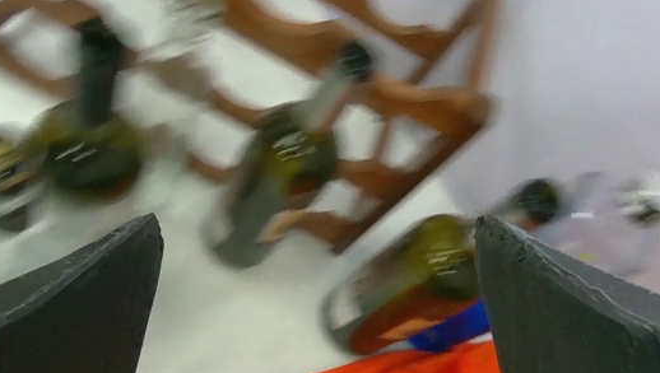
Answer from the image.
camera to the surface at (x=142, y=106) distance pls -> I'd say 15.6 inches.
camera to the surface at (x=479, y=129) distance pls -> I'd say 15.5 inches.
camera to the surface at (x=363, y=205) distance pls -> I'd say 21.4 inches.
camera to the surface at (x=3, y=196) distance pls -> I'd say 9.2 inches.
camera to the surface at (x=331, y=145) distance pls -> I'd say 15.7 inches.
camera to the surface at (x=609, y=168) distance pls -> I'd say 21.8 inches.
